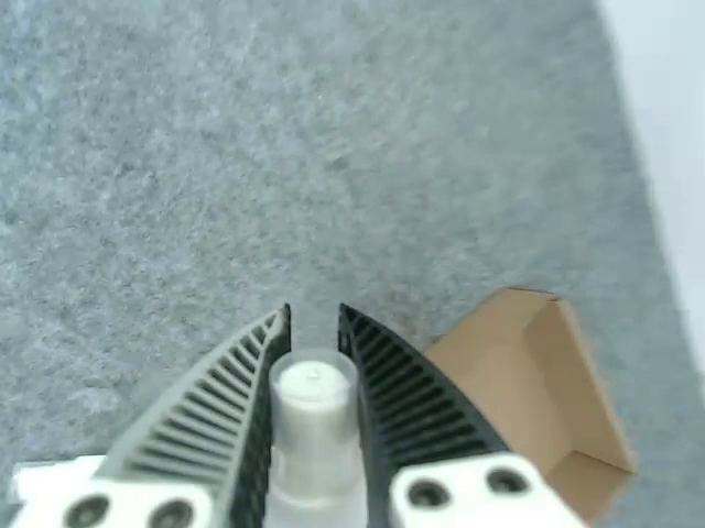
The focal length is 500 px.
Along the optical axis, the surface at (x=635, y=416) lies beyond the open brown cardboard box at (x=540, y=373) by 70 mm.
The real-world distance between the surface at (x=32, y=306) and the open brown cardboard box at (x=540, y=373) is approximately 343 mm.
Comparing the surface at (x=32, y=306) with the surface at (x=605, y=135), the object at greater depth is the surface at (x=605, y=135).
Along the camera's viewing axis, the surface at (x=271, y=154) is 273 mm out.
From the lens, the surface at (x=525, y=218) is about 380 mm away.
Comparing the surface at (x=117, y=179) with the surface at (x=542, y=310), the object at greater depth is the surface at (x=542, y=310).
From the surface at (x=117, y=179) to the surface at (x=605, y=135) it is 368 mm.
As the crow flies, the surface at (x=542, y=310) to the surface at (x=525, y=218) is 76 mm.
